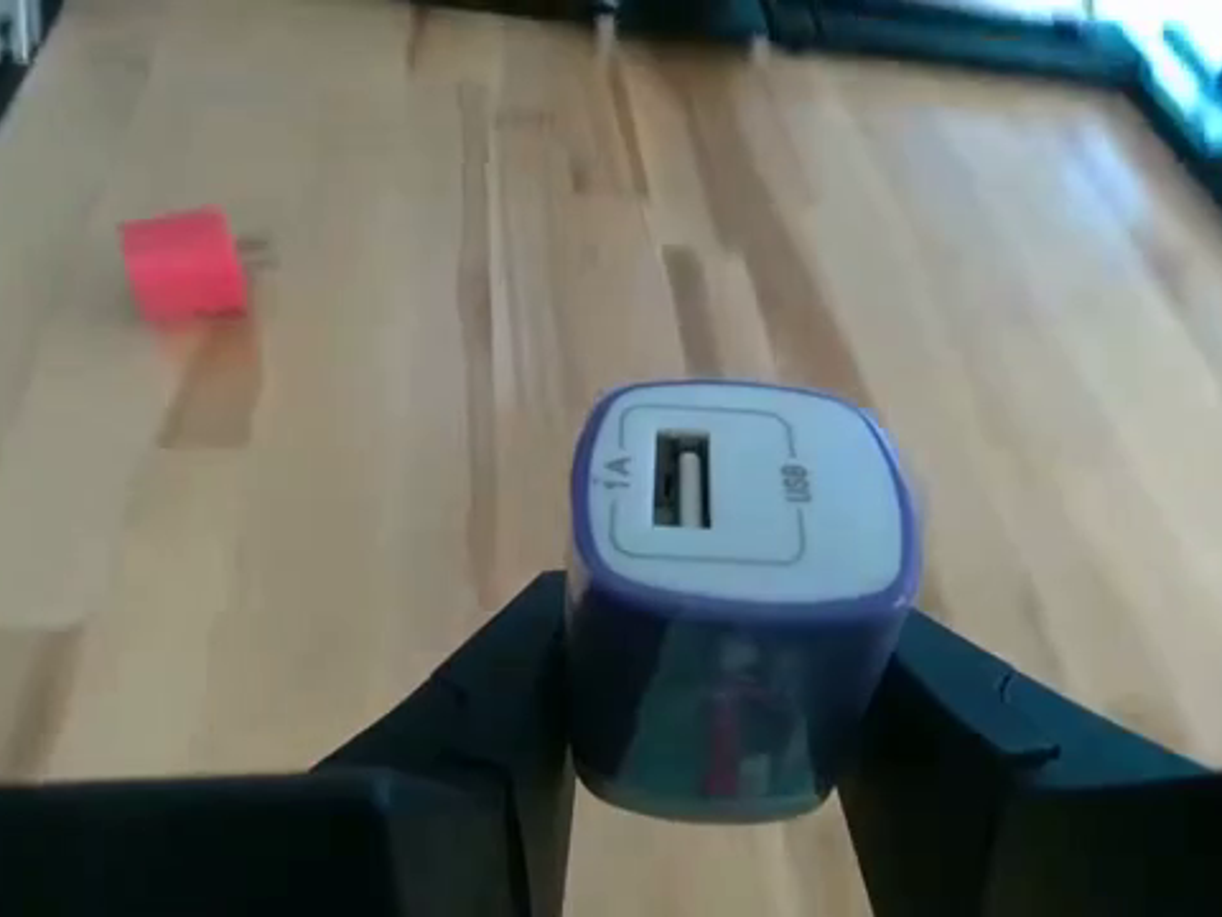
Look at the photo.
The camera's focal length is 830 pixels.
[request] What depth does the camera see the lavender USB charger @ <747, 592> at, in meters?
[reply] approx. 0.064m
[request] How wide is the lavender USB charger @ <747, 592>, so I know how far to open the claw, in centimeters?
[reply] approx. 2.8cm
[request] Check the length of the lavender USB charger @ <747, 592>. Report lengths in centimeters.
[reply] approx. 4.2cm
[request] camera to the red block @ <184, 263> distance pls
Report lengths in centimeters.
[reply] approx. 32.2cm
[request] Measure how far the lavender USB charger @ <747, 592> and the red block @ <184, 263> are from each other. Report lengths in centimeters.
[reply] approx. 32.9cm
